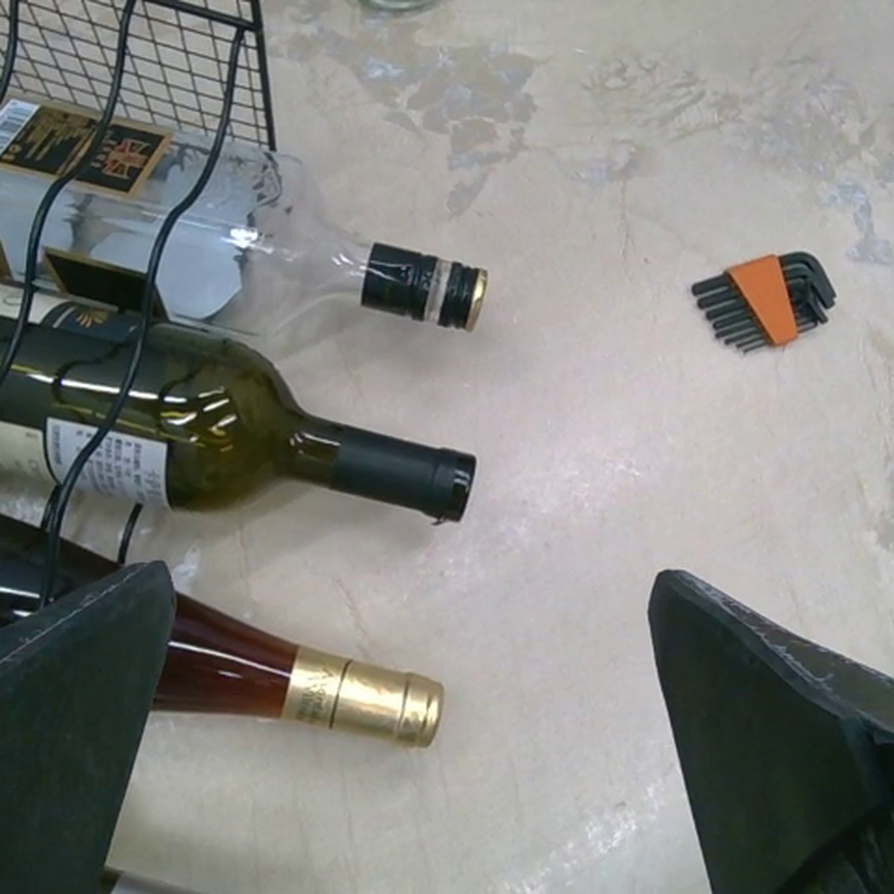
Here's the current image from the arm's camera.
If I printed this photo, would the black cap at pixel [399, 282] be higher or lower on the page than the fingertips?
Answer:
Higher.
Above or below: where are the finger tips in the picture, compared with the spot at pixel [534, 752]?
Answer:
Above.
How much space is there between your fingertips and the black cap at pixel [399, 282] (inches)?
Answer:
About 9 inches.
